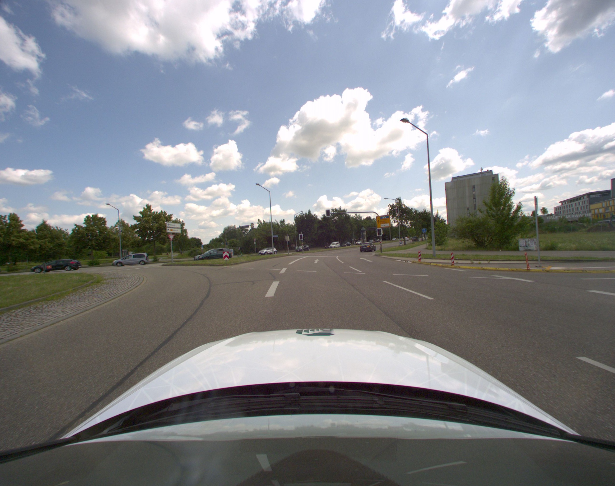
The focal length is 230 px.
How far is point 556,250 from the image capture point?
54.6 feet

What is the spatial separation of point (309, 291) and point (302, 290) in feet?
0.74

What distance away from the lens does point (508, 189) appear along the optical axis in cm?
2048

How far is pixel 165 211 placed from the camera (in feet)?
140

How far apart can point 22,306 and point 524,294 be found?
533 inches

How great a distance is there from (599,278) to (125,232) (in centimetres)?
6519

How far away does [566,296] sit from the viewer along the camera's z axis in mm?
5406

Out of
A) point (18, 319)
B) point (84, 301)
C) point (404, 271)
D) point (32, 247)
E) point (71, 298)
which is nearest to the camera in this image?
point (18, 319)

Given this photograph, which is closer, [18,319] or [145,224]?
[18,319]

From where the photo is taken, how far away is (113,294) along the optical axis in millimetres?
8217

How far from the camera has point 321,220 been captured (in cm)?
7206

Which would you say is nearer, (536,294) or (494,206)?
(536,294)

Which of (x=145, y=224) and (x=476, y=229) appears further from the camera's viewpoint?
(x=145, y=224)

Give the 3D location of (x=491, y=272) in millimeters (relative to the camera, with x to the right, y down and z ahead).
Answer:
(7358, 1242, 9422)

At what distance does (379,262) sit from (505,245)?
1305 centimetres

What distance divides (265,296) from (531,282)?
27.1ft

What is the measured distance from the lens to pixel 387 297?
6081 mm

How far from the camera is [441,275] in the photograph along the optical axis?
9.15 meters

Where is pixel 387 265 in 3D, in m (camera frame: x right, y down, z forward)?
(4.65, 1.43, 14.11)

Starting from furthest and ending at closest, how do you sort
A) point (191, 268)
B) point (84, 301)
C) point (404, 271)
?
1. point (191, 268)
2. point (404, 271)
3. point (84, 301)

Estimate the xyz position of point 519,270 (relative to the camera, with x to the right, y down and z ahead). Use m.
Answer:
(8.60, 1.19, 9.53)

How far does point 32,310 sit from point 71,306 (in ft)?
2.33

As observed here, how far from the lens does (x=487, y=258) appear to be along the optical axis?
1372 cm
